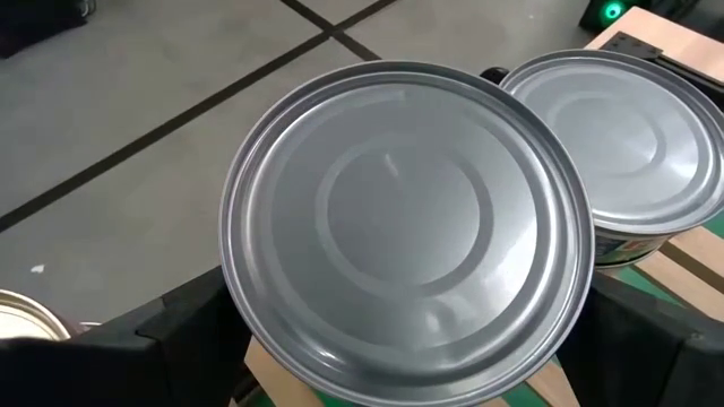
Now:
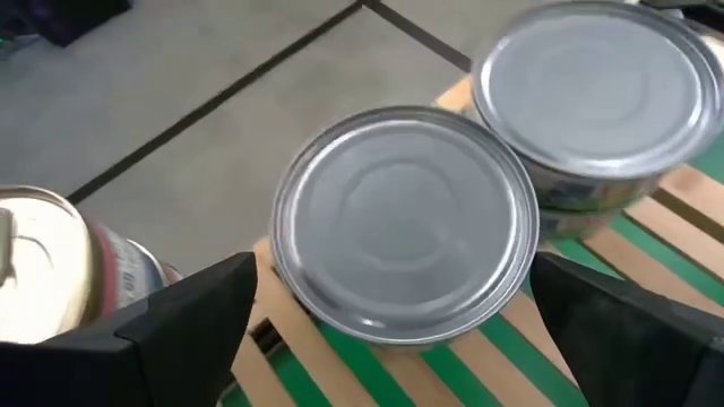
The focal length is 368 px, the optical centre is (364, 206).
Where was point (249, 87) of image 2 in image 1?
[211, 111]
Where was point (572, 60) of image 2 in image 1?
[584, 110]
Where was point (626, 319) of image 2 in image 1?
on the gripper
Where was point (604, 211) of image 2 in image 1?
[618, 265]
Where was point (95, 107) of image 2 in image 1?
[36, 124]
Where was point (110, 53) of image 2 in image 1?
[58, 68]
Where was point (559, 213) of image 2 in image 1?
hidden
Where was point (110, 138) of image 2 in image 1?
[51, 158]
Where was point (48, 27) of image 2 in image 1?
out of view
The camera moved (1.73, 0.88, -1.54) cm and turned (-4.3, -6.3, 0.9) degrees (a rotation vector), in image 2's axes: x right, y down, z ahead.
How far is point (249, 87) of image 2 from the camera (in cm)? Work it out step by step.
In image 1: (211, 111)
Lens distortion: small
Without the rotation = (211, 111) rotated by (4.3, 6.3, -0.9) degrees = (252, 87)
Disparity in x = 252 - 249 = 3 px, too small to triangulate
Depth ~ 172.2 cm
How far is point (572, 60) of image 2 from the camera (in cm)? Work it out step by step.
In image 1: (584, 110)
Lens distortion: small
Without the rotation = (584, 110) rotated by (4.3, 6.3, -0.9) degrees = (648, 67)
Disparity in x = 648 - 572 = 76 px
Pixels from centre = 648 - 364 = 284 px
Depth = (focal length * move right - pixels from centre * move ahead) / disparity = (368 * 1.73 - 284 * (-1.54)) / 76 = (636.64 - (-437.36)) / 76 = 1074 / 76 = 14.1 cm
